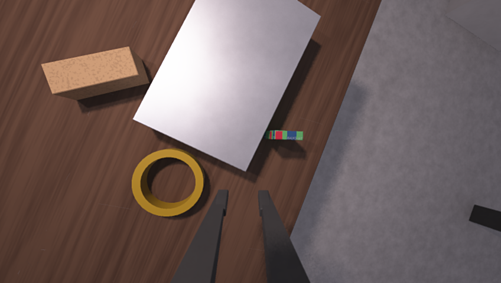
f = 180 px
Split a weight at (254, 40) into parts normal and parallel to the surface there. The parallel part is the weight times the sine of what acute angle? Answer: 0°.
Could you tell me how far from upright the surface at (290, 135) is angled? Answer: 90°.
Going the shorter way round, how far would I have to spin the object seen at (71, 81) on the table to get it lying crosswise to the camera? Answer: 17°.
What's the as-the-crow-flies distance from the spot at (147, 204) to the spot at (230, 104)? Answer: 18.5 centimetres.
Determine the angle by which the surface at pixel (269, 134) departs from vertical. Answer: 0°.
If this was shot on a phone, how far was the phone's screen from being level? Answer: 10°.
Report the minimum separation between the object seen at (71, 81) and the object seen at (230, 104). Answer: 2.3 centimetres.
